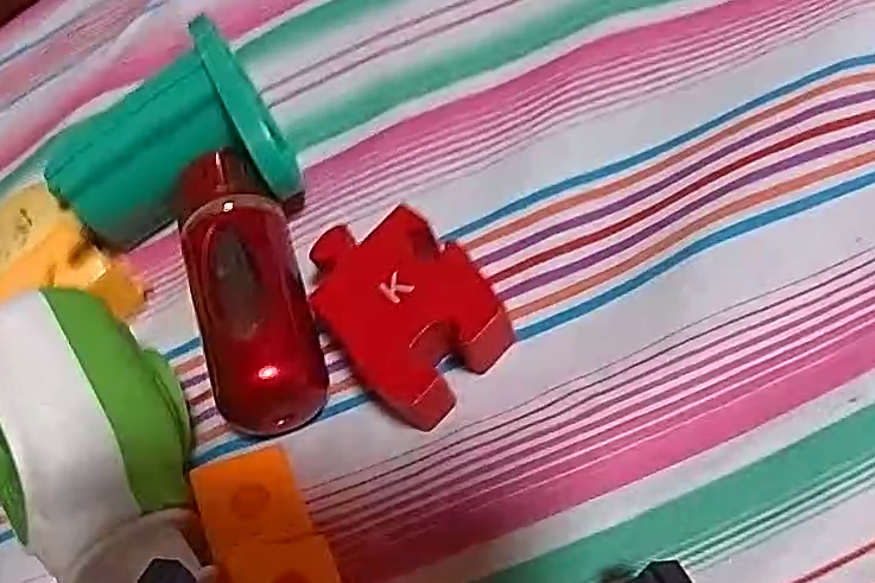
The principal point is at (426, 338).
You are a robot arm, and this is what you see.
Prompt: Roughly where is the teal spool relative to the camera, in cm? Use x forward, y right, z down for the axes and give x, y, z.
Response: (17.1, -5.9, -5.9)

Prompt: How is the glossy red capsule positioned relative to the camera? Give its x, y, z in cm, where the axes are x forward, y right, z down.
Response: (15.0, -3.4, -1.1)

